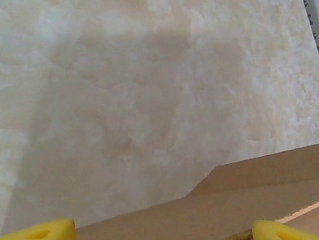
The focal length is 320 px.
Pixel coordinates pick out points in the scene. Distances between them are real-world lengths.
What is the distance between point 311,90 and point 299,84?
0.032 m

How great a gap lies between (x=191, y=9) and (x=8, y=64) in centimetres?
19.4

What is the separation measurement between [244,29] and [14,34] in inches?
10.32

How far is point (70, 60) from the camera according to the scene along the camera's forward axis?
0.758 ft

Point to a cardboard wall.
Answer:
(246, 203)

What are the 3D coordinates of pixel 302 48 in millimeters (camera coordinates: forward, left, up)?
(458, -208, 103)

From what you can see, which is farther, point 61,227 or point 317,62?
point 317,62

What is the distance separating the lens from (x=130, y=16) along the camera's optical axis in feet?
0.893

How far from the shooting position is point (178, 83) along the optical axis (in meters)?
0.294

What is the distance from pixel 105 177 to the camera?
23.2 cm

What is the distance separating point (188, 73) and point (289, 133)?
175mm

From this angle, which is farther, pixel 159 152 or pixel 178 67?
pixel 178 67

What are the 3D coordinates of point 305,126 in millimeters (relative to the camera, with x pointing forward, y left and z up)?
(423, -196, -9)

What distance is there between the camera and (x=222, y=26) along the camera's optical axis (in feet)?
1.144

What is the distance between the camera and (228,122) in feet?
1.074

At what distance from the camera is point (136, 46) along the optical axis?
0.271 metres

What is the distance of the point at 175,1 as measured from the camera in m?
0.311
